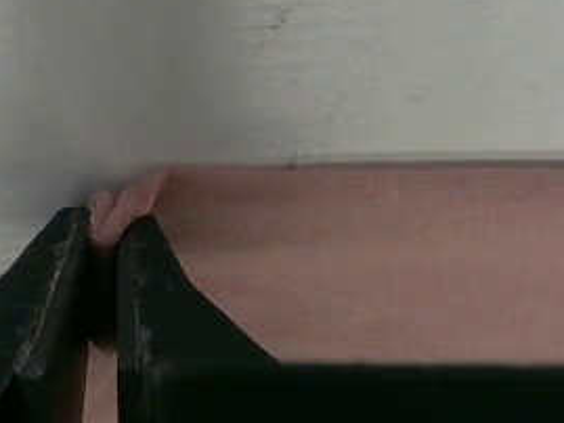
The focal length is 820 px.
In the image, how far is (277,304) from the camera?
0.541 ft

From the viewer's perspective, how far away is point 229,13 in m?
0.126

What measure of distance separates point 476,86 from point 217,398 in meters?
0.113

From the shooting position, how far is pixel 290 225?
154 mm

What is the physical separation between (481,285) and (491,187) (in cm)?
2.4

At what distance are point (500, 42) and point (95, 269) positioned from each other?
77mm

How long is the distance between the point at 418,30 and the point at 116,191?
0.058m

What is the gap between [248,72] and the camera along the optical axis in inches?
5.25

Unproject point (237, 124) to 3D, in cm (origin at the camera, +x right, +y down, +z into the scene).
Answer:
(-0.8, -1.5, 13.9)

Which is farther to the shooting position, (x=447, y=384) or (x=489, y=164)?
(x=489, y=164)

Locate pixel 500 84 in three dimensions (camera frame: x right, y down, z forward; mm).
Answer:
(36, -21, 143)

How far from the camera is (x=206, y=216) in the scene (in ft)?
0.491

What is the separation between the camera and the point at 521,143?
0.151 meters

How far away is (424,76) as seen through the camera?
0.139m

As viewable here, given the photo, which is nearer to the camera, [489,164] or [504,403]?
[504,403]

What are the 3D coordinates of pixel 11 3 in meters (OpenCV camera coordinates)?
(-0.041, -0.032, 0.119)

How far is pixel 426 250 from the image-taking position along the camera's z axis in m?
0.163

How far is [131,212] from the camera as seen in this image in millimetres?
142

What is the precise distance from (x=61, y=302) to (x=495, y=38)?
81 millimetres

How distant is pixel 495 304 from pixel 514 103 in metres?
0.046
